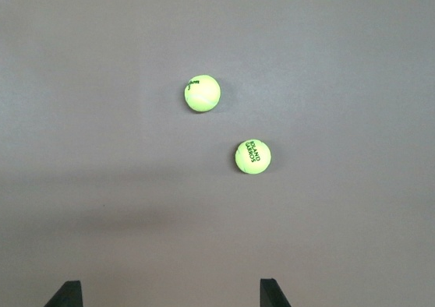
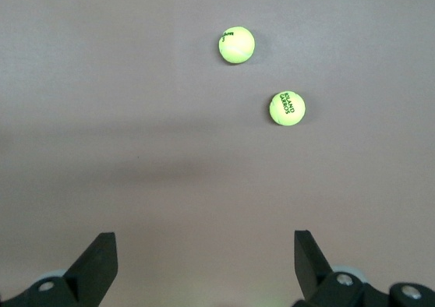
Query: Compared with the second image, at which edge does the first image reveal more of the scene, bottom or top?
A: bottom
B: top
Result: B
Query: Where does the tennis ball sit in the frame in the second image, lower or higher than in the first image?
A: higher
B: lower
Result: A
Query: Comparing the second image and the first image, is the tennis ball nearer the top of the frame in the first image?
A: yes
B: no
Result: B
